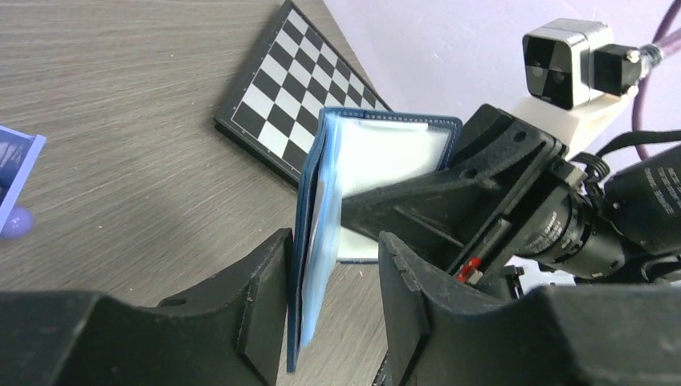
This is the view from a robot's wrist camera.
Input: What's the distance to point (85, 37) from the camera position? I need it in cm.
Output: Approx. 30.7 centimeters
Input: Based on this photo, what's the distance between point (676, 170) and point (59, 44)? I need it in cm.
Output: Approx. 45.0 centimeters
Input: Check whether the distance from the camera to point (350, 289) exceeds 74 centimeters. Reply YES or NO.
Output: NO
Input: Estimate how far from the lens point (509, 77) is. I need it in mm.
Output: Approx. 632 millimeters
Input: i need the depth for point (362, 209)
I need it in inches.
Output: Approx. 7.9 inches
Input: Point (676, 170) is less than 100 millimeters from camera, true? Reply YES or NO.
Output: NO
